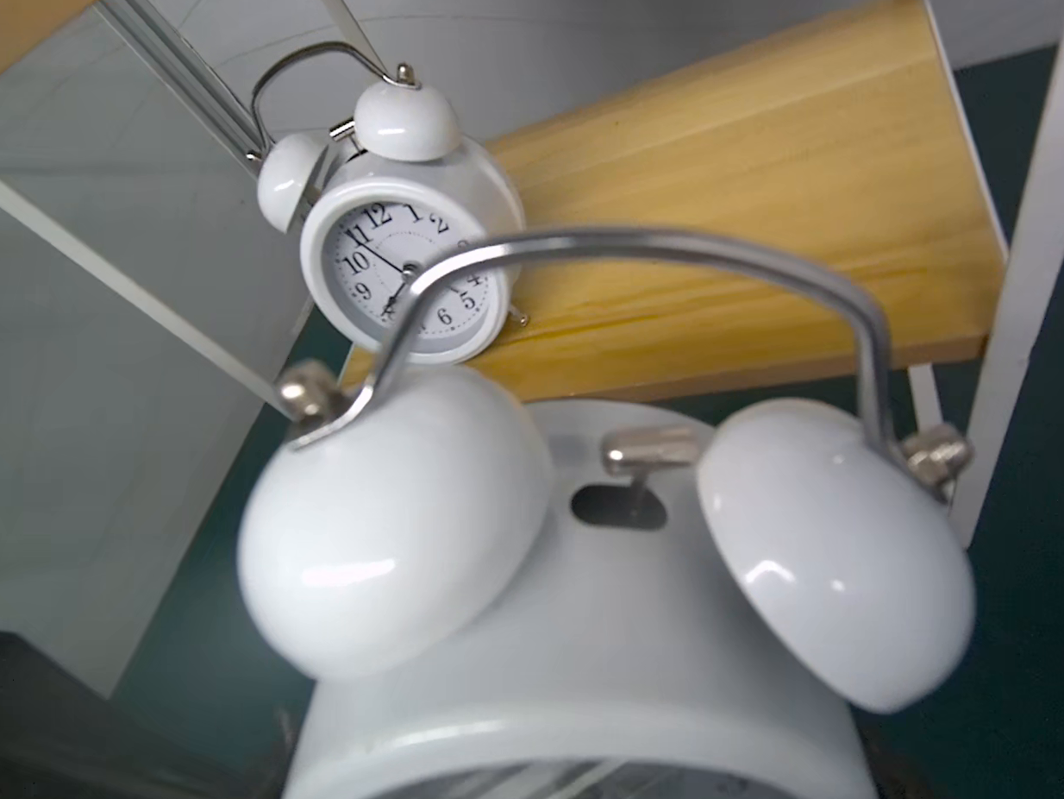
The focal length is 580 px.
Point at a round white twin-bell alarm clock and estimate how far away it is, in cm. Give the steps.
Position in the image: (590, 604)
Edge pixels: (245, 599), (971, 577)
Size in the image = √((971 - 245)² + (599 - 577)²) = 726 px
Physical size ≈ 8.7 cm
Depth = focal length × physical size / size in the image = 580 × 8.7 / 726 = 7.0 cm
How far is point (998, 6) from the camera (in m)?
0.434
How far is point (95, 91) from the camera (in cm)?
55.0
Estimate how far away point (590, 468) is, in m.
0.084
